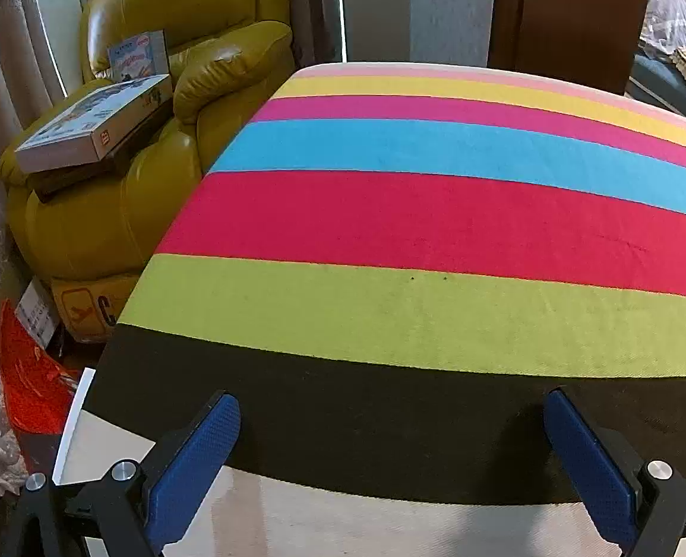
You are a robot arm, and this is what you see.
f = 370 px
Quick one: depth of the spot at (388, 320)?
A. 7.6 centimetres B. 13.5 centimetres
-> B
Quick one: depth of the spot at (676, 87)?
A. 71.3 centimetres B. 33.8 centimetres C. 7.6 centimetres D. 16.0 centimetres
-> A
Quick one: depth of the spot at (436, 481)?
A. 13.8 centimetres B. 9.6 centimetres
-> B
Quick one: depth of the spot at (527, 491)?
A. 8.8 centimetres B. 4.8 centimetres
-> A
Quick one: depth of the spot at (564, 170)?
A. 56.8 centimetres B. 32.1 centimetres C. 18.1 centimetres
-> C
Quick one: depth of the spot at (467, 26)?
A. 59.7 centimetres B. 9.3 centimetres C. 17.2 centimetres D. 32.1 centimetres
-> A
